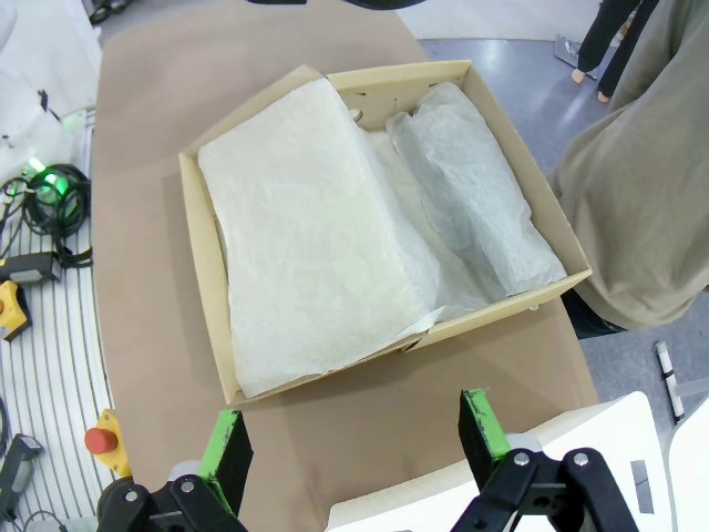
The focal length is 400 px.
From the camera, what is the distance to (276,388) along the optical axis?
0.374 m

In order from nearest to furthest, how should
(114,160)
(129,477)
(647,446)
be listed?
1. (647,446)
2. (129,477)
3. (114,160)

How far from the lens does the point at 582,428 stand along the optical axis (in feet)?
1.010

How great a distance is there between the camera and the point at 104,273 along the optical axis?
0.462 m

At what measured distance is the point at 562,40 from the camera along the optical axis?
2.168 meters

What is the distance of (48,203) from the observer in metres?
0.603

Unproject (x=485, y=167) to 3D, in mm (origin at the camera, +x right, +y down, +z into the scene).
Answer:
(157, -127, 451)

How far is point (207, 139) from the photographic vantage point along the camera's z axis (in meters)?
0.487

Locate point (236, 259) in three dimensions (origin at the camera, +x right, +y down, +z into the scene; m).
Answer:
(-0.141, -0.017, 0.465)

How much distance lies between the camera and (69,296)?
1.919 ft

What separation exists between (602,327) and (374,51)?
2.162ft

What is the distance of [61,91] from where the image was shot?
30.03 inches

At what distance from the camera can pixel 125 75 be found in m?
0.593

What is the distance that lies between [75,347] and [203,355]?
31.6 centimetres

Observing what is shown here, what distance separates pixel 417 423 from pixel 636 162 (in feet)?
1.512

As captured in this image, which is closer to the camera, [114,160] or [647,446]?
[647,446]

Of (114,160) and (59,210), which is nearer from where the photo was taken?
(114,160)

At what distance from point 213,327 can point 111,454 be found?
0.889 feet

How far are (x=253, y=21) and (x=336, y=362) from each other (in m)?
0.675

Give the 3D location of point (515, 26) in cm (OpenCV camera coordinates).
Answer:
(104.9, -161.8, 211.7)

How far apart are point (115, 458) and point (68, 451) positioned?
0.144 meters

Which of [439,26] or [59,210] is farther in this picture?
[439,26]

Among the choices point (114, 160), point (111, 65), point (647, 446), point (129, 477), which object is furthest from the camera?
point (111, 65)
